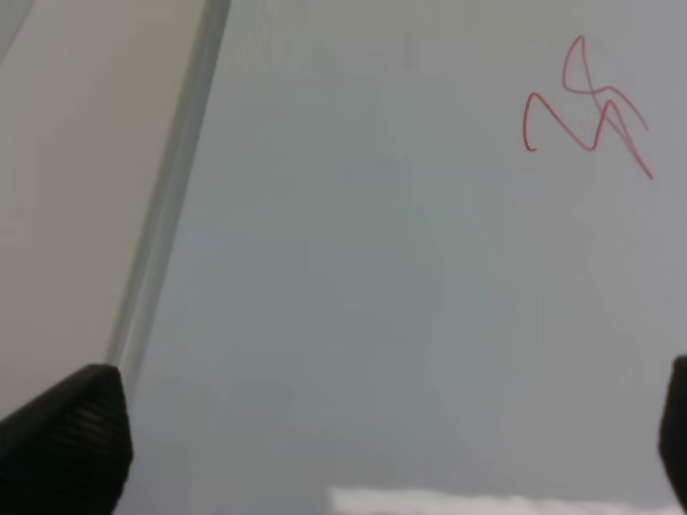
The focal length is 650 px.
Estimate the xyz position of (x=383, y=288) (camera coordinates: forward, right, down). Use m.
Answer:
(0.412, 0.026, 0.022)

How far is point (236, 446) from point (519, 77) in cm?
34.7

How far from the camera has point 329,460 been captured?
0.346 m

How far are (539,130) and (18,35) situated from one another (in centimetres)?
43.4

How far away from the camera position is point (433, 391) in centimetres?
37.1

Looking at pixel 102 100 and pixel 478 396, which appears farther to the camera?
pixel 102 100

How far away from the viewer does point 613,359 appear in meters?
0.381

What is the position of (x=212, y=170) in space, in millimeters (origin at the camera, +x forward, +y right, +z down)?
(470, -94, -60)

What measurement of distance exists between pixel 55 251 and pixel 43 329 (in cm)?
6.0

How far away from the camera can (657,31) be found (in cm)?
54.7

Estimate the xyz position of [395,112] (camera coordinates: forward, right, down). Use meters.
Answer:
(0.493, 0.040, -0.107)

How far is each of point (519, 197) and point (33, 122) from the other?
0.364m

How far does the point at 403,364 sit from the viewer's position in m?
0.381

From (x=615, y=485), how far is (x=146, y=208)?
335mm

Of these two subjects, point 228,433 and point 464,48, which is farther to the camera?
point 464,48

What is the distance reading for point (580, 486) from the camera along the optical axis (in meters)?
0.337

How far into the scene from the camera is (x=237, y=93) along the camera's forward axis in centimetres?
51.0

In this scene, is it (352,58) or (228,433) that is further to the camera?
(352,58)

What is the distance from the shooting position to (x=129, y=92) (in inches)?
20.38

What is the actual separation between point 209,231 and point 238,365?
0.104 m

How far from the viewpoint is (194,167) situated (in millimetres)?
473
